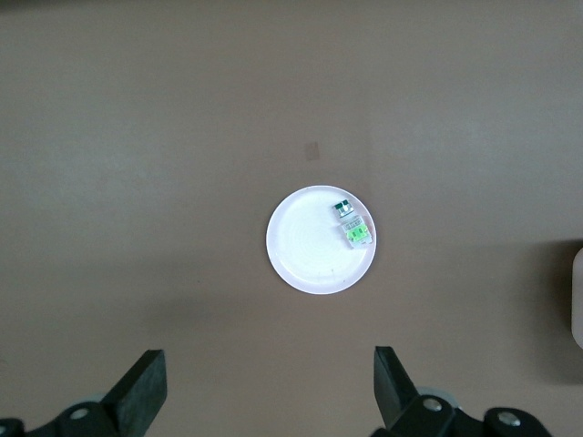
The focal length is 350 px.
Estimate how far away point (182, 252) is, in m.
0.613
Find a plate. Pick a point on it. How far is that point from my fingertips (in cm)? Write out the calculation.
Where the fingertips would meet: pixel (272, 355), depth ≈ 16.4 cm
Plate: pixel (311, 252), depth ≈ 60.3 cm
Ahead = object depth − fingertip depth = 60.3 − 16.4 = 43.9 cm
Right of the fingertips ≈ 3.9 cm
Down from the fingertips ≈ -1.1 cm
Total distance = √(ahead² + right² + down²) = √(43.9² + 3.9² + (-1.1)²) = 44.1 cm
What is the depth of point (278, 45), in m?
0.582
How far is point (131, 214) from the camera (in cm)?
61.1
